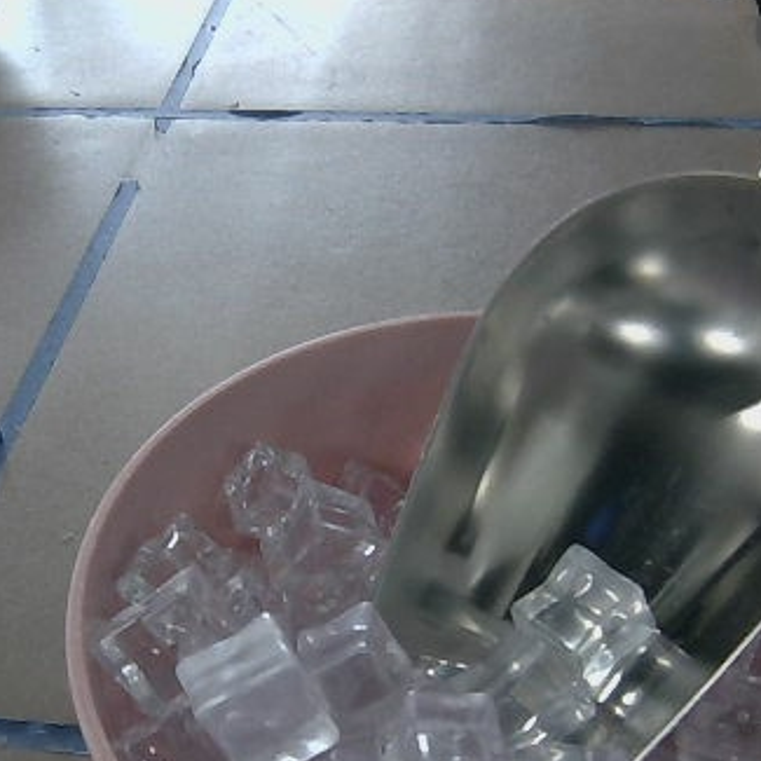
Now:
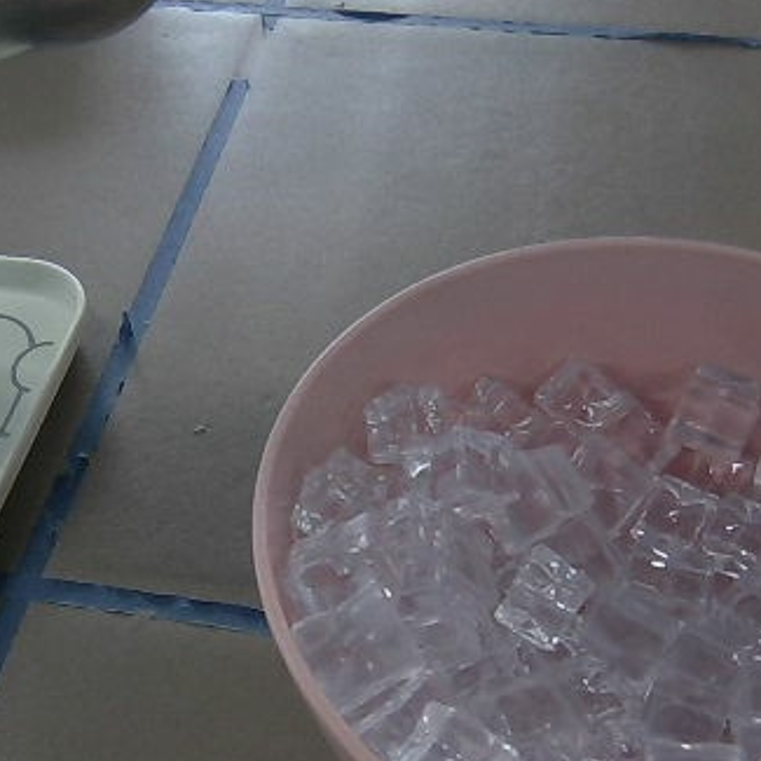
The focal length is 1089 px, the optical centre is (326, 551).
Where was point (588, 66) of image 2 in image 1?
[481, 152]
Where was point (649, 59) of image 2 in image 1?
[542, 142]
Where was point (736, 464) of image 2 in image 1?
hidden
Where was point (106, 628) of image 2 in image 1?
out of view
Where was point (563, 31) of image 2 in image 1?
[455, 120]
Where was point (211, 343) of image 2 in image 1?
[85, 445]
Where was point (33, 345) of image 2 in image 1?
out of view
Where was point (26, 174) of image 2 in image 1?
out of view
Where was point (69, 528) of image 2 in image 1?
out of view
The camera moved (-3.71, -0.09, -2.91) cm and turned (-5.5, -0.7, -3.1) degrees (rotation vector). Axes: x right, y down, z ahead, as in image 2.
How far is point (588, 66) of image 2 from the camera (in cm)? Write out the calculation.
In image 1: (481, 152)
Lens distortion: small
Corrected for the turn = (481, 152) rotated by (5.5, 0.7, 3.1) degrees = (526, 38)
Parallax in x = 526 - 588 = -62 px
Pixels from centre = 526 - 326 = 200 px
Depth = (focal length · move right - pixels from centre · move ahead) / parallax = (1089 · (-3.71) - 200 · (-2.91)) / (-62) = (-4040.19 - (-582)) / (-62) = -3458.19 / (-62) = 55.8 cm
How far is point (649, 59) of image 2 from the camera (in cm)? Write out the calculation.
In image 1: (542, 142)
Lens distortion: small
Corrected for the turn = (542, 142) rotated by (5.5, 0.7, 3.1) degrees = (591, 30)
Parallax in x = 591 - 649 = -58 px
Pixels from centre = 591 - 326 = 265 px
Depth = (focal length · move right - pixels from centre · move ahead) / parallax = (1089 · (-3.71) - 265 · (-2.91)) / (-58) = (-4040.19 - (-771.15)) / (-58) = -3269.04 / (-58) = 56.4 cm
